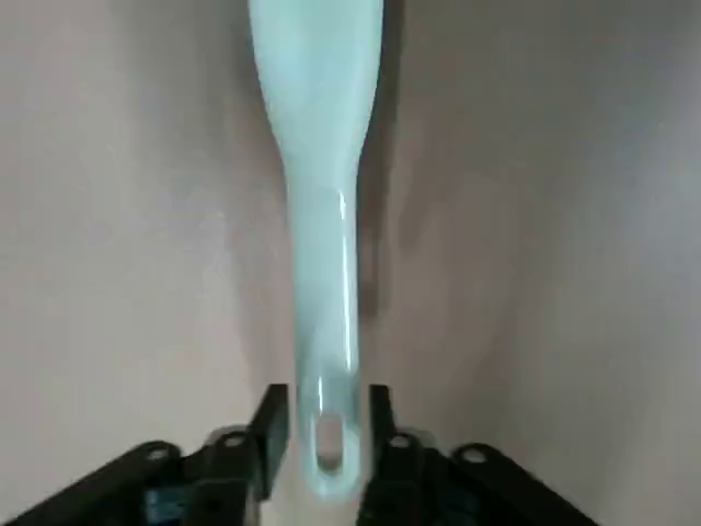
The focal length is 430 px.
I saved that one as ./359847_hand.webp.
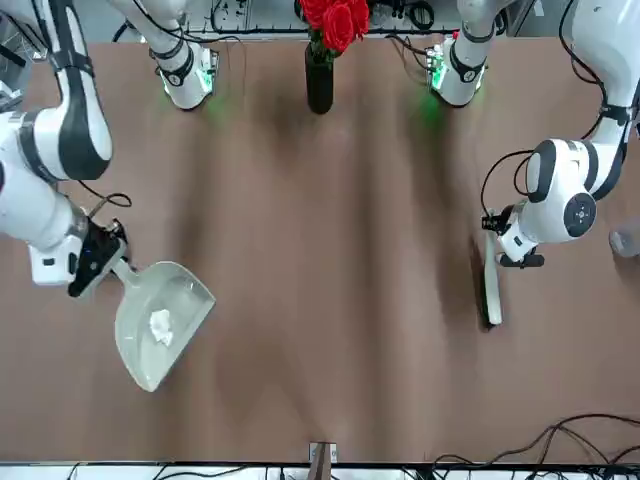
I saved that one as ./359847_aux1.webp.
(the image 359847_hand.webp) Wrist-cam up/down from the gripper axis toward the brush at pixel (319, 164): up
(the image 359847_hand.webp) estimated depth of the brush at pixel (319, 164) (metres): 0.138
